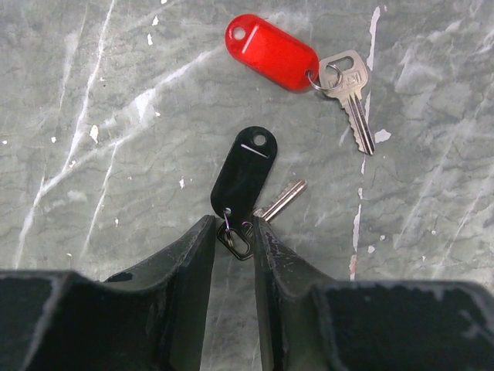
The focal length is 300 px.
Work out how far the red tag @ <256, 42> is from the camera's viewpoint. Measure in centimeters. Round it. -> 14
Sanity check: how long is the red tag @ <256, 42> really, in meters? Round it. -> 0.05
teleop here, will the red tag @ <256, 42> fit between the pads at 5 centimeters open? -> Yes.
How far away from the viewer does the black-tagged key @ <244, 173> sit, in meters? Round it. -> 0.15
